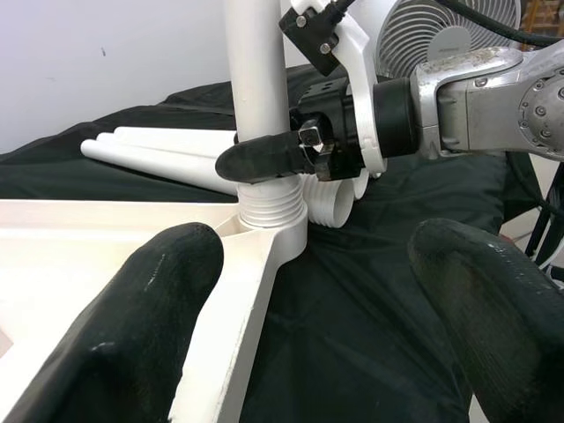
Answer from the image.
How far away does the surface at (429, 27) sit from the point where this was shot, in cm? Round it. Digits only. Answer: 62
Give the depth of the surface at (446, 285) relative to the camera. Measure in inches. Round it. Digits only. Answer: 3
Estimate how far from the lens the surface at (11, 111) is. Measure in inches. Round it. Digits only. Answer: 20
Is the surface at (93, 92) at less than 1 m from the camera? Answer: Yes
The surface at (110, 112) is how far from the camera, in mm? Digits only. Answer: 652
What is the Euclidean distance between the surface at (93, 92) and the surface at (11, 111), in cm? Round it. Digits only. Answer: 14
